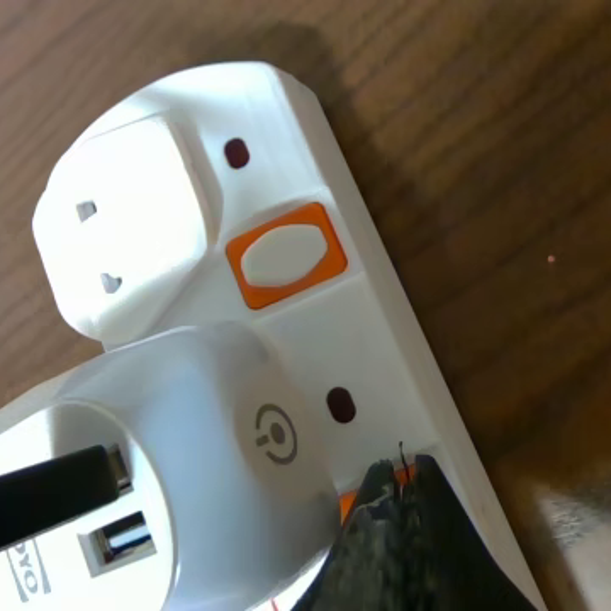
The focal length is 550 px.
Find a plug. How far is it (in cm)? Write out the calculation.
Location: (121, 231)
Edge pixels: (92, 140), (155, 321)
Apparent span = √((155 - 92)² + (321 - 140)²) = 192 px
Physical span ≈ 4.4 cm
Depth = focal length · physical span / apparent span = 550 · 4.4 / 192 = 12.6 cm
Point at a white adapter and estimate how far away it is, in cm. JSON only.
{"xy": [219, 523], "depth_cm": 7.7}
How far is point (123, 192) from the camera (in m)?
0.12
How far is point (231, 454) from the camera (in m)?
0.08
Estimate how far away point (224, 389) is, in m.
0.08
